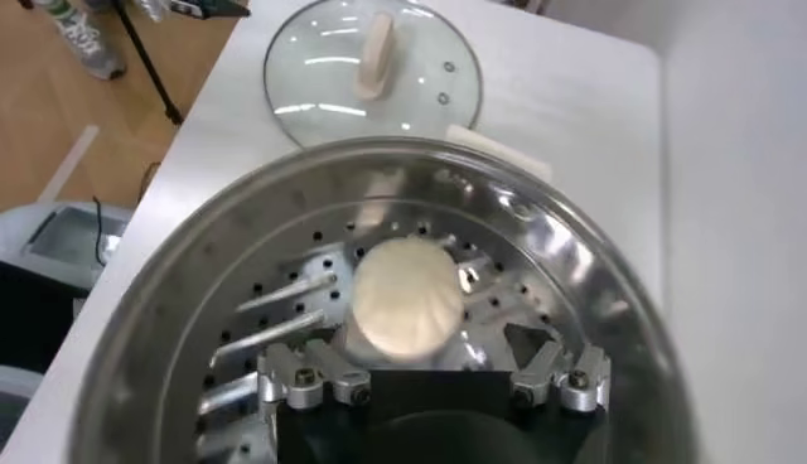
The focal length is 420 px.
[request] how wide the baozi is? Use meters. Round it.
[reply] 0.07
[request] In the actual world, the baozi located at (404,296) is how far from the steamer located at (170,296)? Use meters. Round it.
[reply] 0.13
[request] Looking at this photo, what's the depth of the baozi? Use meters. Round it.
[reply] 0.25
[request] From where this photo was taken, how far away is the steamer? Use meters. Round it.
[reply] 0.23
